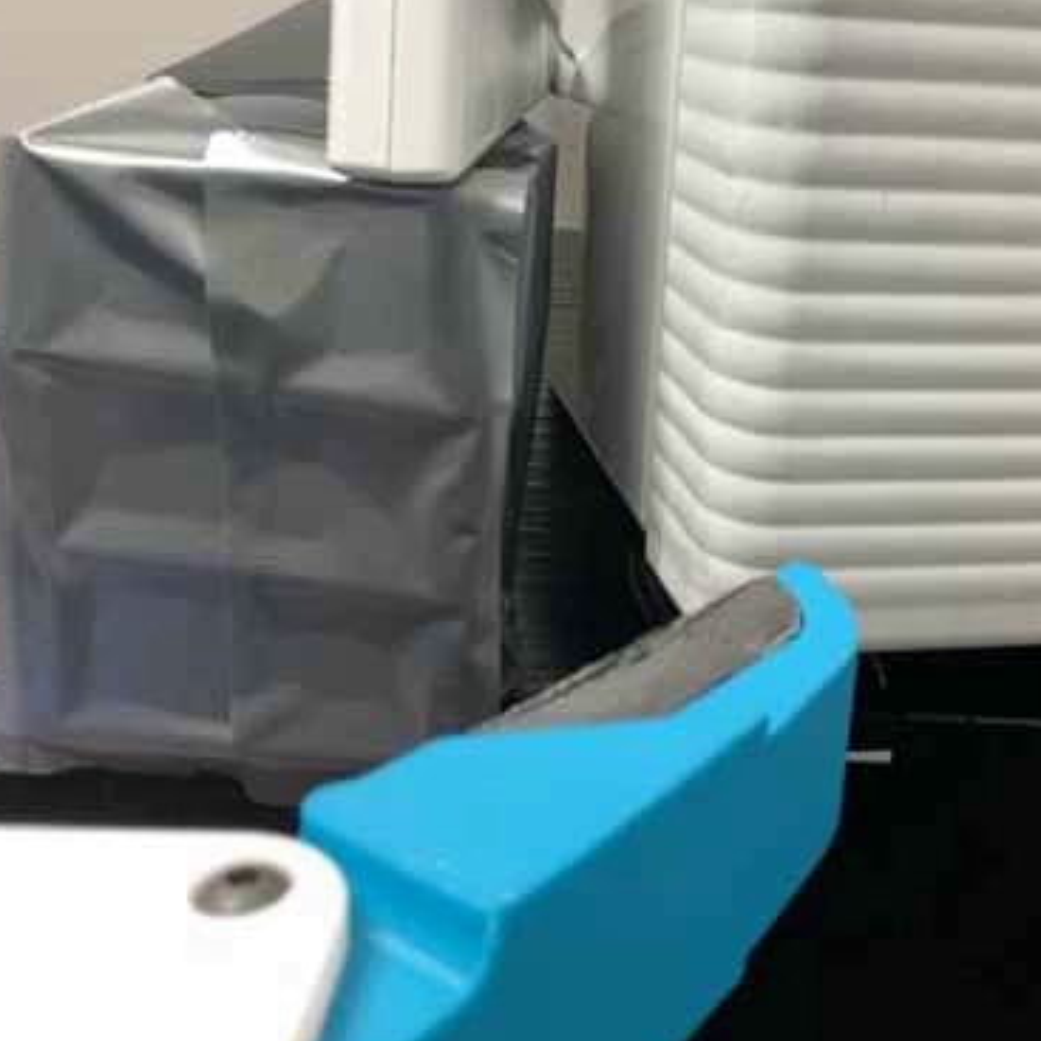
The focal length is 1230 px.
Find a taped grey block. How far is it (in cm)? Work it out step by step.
Location: (259, 469)
Edges: (228, 773), (278, 94)
Size in pixels = √((278 − 228)² + (773 − 94)²) = 681 px
True size ≈ 12.4 cm
Depth = focal length × true size ÷ size in pixels = 1230 × 12.4 ÷ 681 = 22.4 cm
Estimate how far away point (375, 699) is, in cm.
22.7
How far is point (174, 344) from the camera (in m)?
0.201
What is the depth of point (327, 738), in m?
0.230
